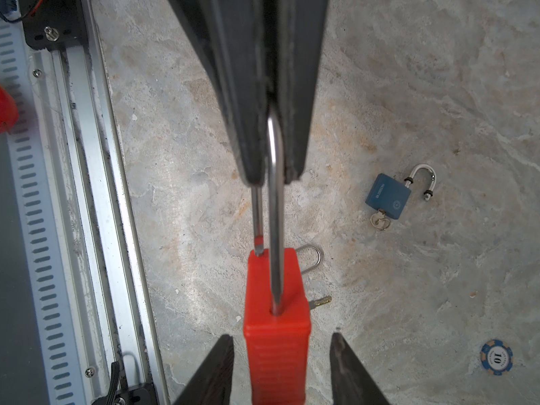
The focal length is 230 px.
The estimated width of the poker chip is 1.6 inches.
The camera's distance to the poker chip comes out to 11.4 inches.
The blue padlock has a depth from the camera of 11.2 inches.
